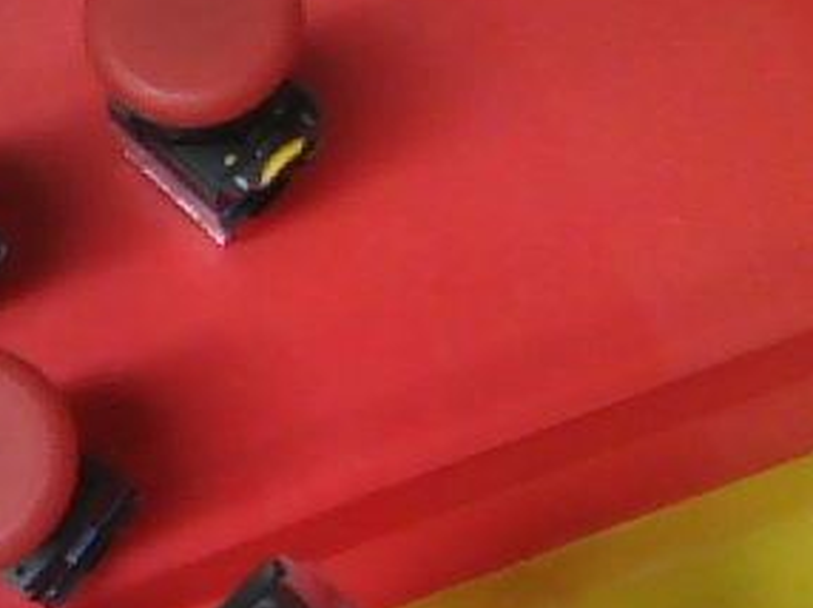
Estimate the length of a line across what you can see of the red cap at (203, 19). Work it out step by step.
Real size ≈ 3.7 cm
Edge pixels: (86, 19), (302, 19)
Apparent size = 302 − 86 = 216 px
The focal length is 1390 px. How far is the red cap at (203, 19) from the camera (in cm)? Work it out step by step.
Depth = focal length × real size / apparent size = 1390 × 3.7 / 216 = 23.8 cm
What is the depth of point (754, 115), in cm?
30.8
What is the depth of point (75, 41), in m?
0.320
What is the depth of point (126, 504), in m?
0.273
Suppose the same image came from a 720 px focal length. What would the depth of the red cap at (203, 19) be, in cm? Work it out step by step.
Depth = focal length × real size / apparent size = 720 × 3.7 / 216 = 12.3 cm
